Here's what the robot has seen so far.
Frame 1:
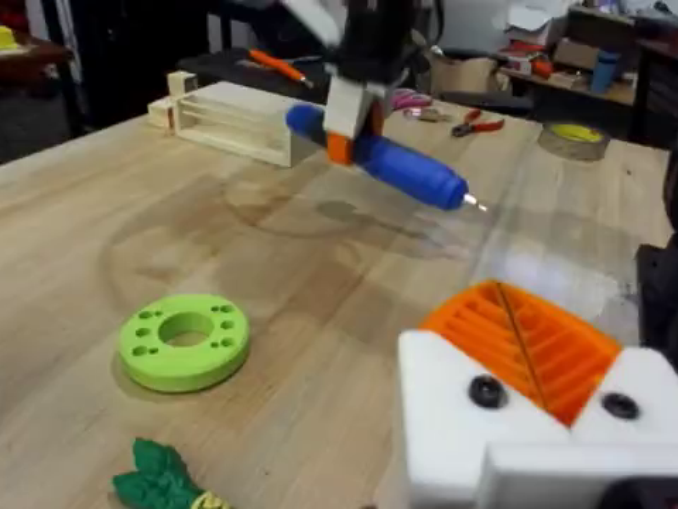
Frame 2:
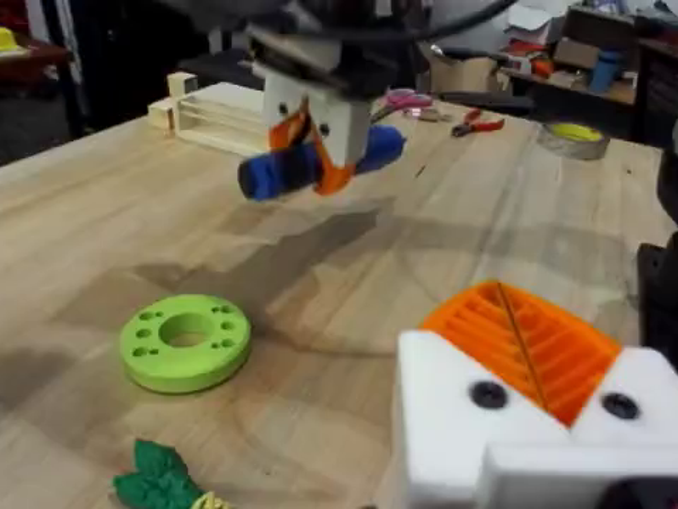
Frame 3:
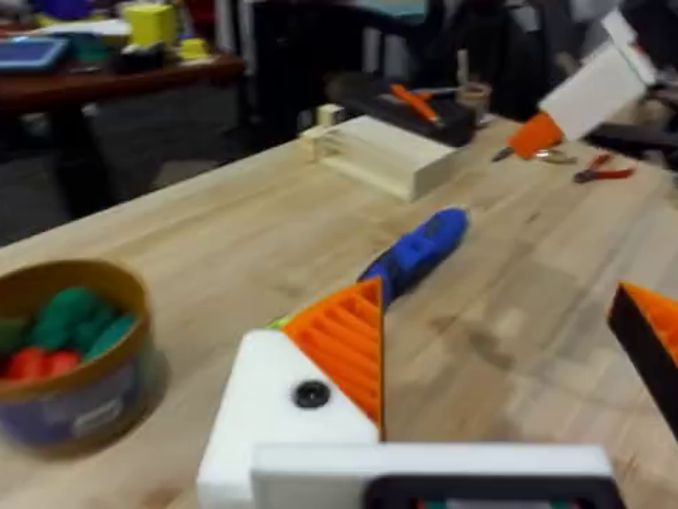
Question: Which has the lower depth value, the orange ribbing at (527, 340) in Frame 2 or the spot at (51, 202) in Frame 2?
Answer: the orange ribbing at (527, 340) in Frame 2

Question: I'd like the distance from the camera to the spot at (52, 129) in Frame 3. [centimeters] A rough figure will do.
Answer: 151 centimeters

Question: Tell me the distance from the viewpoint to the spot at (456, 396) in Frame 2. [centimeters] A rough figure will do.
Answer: 11 centimeters

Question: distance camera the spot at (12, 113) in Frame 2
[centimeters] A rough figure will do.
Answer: 308 centimeters

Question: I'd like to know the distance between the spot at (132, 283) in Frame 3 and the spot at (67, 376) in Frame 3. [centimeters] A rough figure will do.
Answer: 10 centimeters

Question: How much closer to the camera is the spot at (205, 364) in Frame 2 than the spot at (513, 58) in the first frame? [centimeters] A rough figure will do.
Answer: 146 centimeters

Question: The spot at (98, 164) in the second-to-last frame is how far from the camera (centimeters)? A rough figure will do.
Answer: 64 centimeters

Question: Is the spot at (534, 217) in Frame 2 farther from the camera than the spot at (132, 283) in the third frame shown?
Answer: yes

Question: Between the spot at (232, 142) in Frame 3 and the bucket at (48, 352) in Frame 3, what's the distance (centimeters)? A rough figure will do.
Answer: 260 centimeters

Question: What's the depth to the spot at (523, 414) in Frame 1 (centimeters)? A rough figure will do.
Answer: 10 centimeters

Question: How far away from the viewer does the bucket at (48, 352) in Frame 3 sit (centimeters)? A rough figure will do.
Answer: 41 centimeters

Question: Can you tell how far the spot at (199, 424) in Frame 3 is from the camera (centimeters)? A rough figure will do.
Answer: 43 centimeters

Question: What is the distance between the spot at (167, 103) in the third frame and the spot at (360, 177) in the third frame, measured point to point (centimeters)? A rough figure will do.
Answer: 288 centimeters

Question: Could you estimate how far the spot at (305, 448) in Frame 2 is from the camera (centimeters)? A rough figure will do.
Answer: 32 centimeters

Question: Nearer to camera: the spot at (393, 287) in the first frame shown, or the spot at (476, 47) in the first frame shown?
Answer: the spot at (393, 287) in the first frame shown

